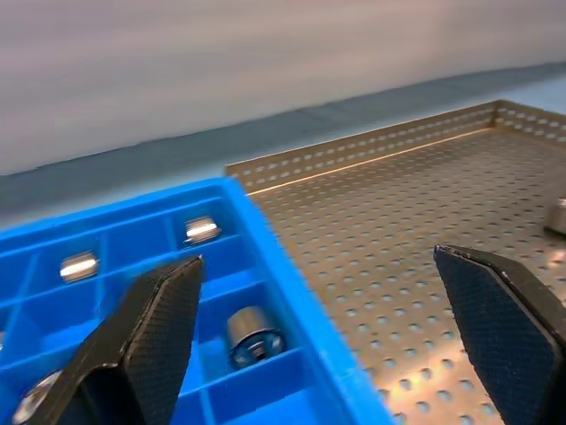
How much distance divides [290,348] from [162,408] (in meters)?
0.144

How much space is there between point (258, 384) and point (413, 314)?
0.122 metres

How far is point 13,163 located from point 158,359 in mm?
539

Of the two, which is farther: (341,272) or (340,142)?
(340,142)

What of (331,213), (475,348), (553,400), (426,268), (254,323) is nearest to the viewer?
(553,400)

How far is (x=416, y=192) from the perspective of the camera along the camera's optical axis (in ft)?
1.248

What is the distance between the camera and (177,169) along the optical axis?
469 millimetres

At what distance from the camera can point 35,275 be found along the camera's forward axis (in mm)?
242

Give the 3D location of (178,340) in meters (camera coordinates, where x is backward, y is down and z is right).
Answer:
(-0.082, 0.030, -0.024)

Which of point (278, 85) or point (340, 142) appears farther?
point (278, 85)

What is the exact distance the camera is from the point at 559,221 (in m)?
0.310

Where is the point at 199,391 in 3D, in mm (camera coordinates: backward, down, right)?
(-168, 85, -39)

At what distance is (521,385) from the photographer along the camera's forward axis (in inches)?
2.65

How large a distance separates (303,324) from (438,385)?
3.59 inches

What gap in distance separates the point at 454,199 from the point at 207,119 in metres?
0.377

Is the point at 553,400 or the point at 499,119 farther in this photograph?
the point at 499,119

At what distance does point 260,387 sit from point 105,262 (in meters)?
0.150

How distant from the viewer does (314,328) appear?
7.10 inches

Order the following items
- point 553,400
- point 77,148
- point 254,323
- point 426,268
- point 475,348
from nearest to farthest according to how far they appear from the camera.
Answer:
point 553,400 → point 475,348 → point 254,323 → point 426,268 → point 77,148

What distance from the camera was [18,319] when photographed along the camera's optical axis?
0.703 ft

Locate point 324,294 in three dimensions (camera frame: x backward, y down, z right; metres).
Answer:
(-0.269, 0.062, 0.032)

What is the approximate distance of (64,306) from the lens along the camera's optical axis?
23.1 centimetres

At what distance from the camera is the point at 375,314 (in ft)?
0.815
